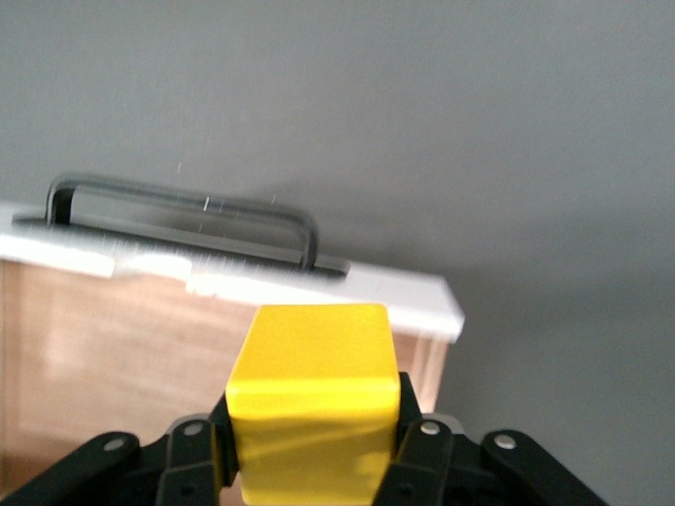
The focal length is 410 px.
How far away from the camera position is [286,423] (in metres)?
0.114

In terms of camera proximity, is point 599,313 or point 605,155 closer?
point 605,155

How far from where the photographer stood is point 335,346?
12.8 cm

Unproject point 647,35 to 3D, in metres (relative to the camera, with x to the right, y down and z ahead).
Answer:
(0.242, -0.173, 0.320)

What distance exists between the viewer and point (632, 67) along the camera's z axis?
32.6 centimetres

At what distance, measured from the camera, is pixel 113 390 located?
297 millimetres

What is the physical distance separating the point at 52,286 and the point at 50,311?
0.063 feet

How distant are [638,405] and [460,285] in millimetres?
213

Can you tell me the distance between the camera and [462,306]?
0.384 metres

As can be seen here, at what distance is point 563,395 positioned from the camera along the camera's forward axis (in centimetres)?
39.6

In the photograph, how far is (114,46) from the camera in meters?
0.356

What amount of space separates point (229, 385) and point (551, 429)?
40.2 cm

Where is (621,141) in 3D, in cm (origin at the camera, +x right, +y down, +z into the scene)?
(23.6, -9.5, 33.9)

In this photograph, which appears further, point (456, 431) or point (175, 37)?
point (175, 37)

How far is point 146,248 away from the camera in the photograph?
23.5 centimetres

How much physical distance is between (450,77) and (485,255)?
15.8 centimetres

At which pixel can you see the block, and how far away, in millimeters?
[313,402], 112 millimeters

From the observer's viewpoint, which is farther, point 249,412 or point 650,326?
point 650,326
